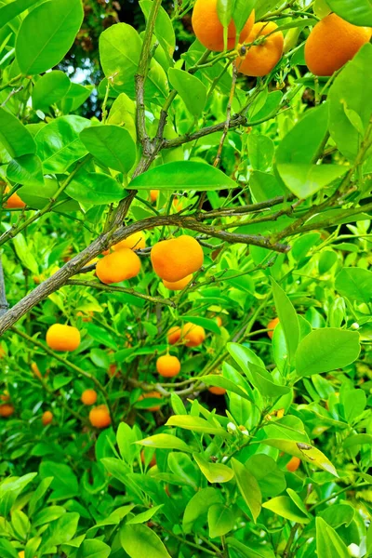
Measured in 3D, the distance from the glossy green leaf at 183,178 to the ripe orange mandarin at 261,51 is 0.169 metres.
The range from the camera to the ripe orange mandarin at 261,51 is 0.767 metres.
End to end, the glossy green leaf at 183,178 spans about 0.084 metres.
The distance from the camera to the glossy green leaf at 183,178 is 0.684 metres.
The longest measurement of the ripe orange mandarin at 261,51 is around 0.054 metres.
